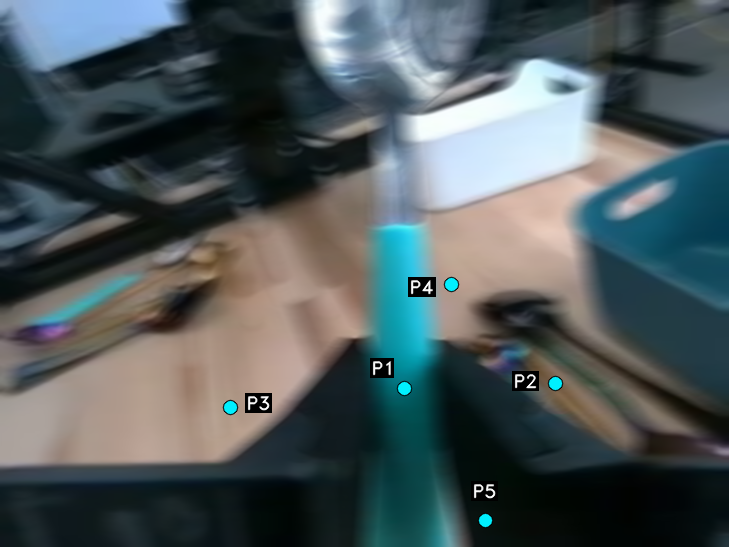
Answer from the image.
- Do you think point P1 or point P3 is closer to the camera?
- It looks like point P1 is nearer.
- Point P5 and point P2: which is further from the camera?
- That's point P2.
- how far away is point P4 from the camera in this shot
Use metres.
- Roughly 0.402 m from the viewpoint.
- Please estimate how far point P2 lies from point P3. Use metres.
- Just about 0.219 m.
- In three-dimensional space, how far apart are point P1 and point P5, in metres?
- 0.027 m
